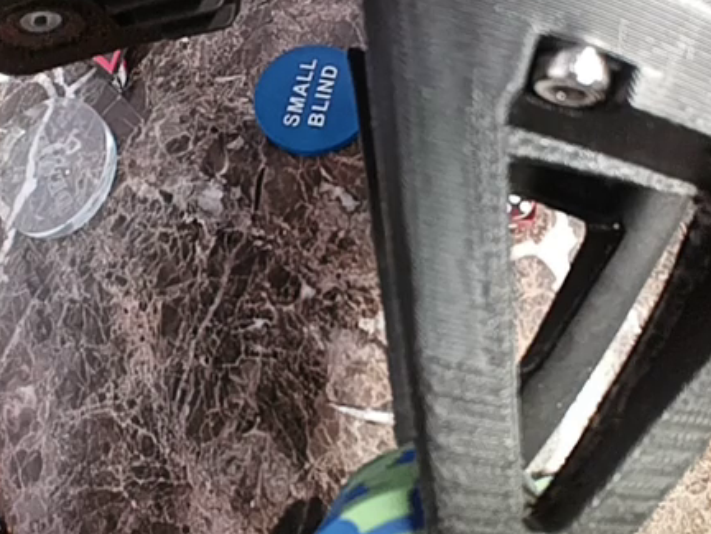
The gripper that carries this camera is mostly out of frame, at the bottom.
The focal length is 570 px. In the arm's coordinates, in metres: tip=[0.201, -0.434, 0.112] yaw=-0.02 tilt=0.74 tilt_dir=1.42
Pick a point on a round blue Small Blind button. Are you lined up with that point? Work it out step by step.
Round blue Small Blind button: pixel (305, 91)
Going straight down, the gripper lands at: (439, 524)
Error right in the image ≈ -0.040 m
Error up in the image ≈ 0.140 m
Image right, in the arm's axes = (cos(yaw), sin(yaw)) = (cos(-0.02), sin(-0.02)) = (1.000, -0.020)
Image up, in the arm's axes = (-sin(yaw), cos(yaw)) = (0.020, 1.000)
Move = error right · image right + error up · image up = -0.040 · (1.000, -0.020) + 0.140 · (0.020, 1.000) = (-0.037, 0.141) m
New position = tip + move = (0.201, -0.434) + (-0.037, 0.141) = (0.164, -0.293) m
Distance to move = √((-0.037)² + 0.141²) = 0.146 m
Lined up (within 0.02 m)? 0.146 ≥ 0.02, so no
